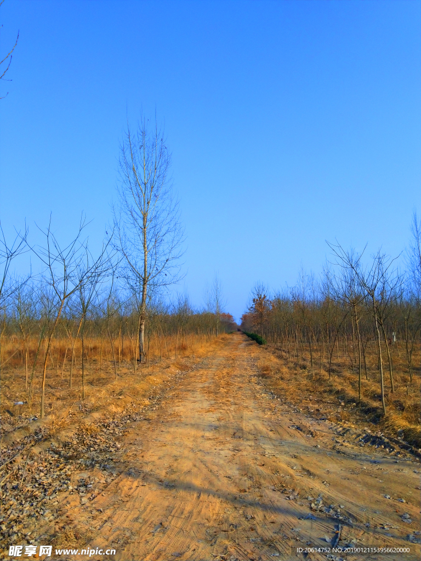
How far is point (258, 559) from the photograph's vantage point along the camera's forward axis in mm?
3115

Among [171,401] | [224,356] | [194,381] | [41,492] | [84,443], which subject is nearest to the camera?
[41,492]

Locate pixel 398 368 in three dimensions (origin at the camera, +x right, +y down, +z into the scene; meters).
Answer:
(7.92, 3.71, 15.46)

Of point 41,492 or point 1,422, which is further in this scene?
point 1,422

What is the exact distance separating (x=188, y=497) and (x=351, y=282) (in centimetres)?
890

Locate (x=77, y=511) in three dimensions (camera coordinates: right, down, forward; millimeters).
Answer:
(-1443, 2504, 3963)

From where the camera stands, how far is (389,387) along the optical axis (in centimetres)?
1134

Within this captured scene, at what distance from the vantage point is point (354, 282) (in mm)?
11570

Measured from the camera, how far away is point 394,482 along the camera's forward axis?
4.60 meters

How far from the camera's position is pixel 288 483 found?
463 centimetres

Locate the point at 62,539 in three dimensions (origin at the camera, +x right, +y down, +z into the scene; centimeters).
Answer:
(-136, 239, 338)

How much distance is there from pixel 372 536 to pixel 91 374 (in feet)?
44.2

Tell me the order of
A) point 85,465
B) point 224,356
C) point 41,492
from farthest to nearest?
point 224,356, point 85,465, point 41,492

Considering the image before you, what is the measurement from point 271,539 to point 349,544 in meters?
0.69

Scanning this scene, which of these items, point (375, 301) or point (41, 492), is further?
point (375, 301)

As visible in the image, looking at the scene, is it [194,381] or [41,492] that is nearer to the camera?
[41,492]

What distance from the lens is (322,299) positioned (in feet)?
82.7

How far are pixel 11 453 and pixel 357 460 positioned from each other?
528 centimetres

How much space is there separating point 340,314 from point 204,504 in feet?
63.6

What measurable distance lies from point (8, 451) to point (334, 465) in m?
5.02

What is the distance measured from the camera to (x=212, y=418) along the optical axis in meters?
8.13

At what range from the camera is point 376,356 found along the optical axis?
19156 mm

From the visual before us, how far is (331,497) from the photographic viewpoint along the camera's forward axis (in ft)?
13.8
